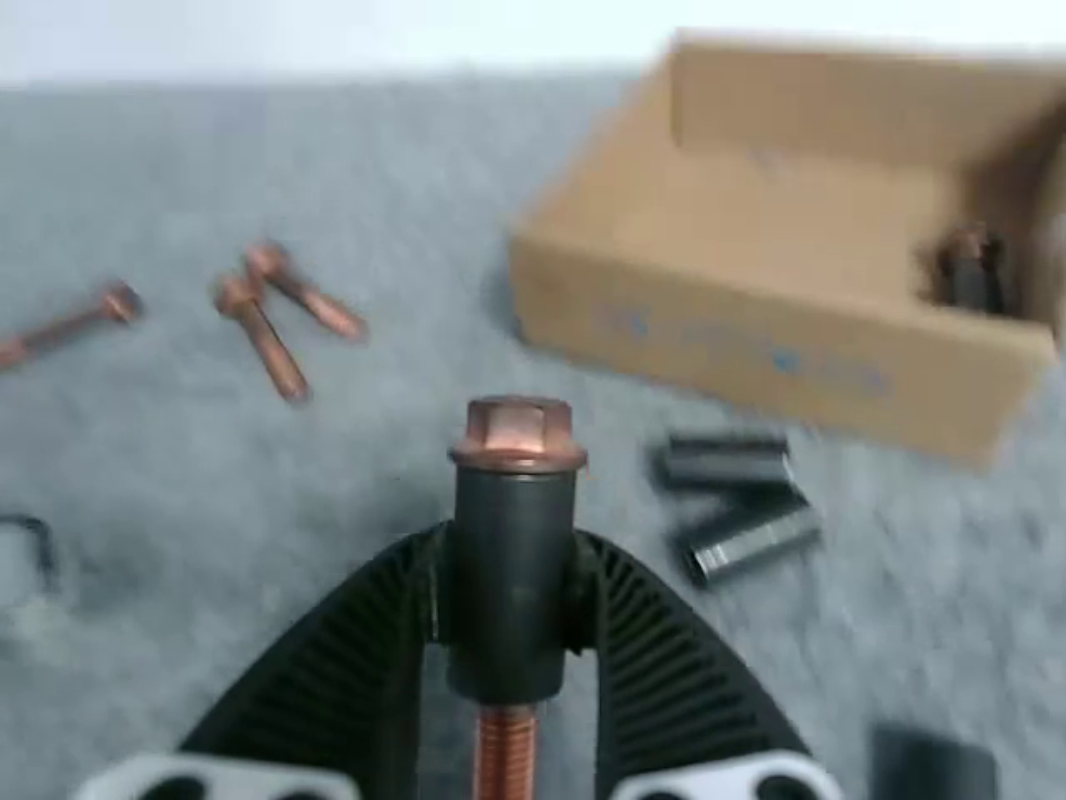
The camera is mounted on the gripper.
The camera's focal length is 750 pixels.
Can u tell how long the black cylindrical metal sleeve @ (512, 532) is
A rough figure will do.
3 centimeters or so.
How wide does the hand have to open to take the black cylindrical metal sleeve @ (512, 532)? A rough figure will do.
Close to 2 centimeters.
